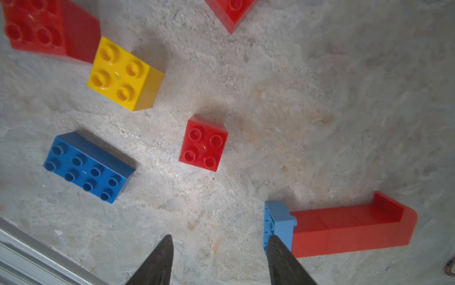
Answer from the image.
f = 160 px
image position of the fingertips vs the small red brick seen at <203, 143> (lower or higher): lower
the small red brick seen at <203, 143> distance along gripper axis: 5 centimeters
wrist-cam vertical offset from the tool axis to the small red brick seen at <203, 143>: 4 centimeters up
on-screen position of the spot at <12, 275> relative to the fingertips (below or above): below
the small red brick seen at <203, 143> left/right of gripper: left
